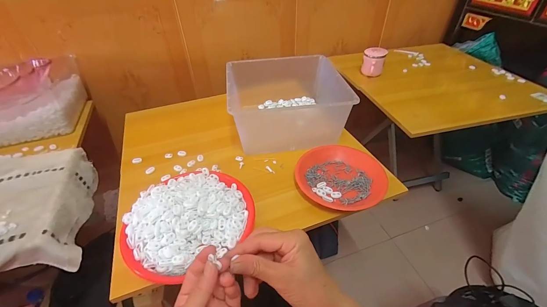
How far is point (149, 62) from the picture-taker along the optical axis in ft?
2.973

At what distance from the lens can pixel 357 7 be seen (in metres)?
1.018

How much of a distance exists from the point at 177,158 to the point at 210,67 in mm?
496

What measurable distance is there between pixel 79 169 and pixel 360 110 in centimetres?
105.8

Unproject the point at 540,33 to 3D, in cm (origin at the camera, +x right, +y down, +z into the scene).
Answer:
(95.0, -42.6, 90.9)

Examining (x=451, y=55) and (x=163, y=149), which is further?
(x=451, y=55)

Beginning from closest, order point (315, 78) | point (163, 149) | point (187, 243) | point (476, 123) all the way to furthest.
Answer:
point (187, 243)
point (163, 149)
point (315, 78)
point (476, 123)

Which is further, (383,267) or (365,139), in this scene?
(365,139)

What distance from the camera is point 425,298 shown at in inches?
32.81

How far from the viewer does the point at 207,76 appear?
3.327ft

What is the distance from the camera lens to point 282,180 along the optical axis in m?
0.585

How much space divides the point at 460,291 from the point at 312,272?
524 millimetres

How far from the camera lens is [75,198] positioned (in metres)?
0.588

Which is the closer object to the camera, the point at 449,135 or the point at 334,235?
the point at 334,235

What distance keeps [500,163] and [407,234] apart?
0.555 m

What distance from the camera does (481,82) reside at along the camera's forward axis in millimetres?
1052

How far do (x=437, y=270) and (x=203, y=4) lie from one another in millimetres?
1252

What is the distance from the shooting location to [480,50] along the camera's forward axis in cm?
107.5

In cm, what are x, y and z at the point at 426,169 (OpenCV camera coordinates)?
(74.4, 8.0, 124.5)

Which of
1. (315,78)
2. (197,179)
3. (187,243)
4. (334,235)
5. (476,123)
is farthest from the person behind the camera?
(476,123)

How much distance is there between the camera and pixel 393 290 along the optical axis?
86.3 cm

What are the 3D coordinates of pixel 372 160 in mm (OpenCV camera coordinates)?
(227, 17, 588)

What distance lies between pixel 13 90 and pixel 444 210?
59.47 inches
